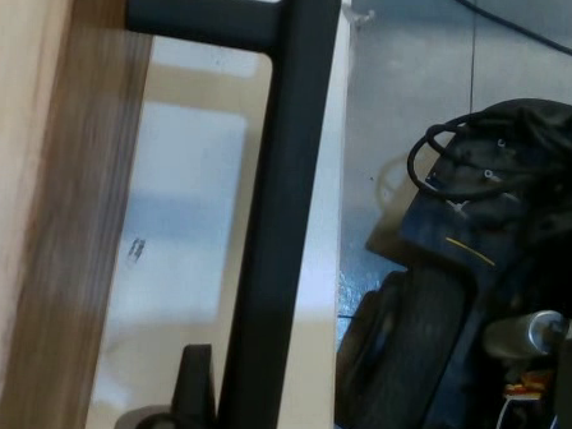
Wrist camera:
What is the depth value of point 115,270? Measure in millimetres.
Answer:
254
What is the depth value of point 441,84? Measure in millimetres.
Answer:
845
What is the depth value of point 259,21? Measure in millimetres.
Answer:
177
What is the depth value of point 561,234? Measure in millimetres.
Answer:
647
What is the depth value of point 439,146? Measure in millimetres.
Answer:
708
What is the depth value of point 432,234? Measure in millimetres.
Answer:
690
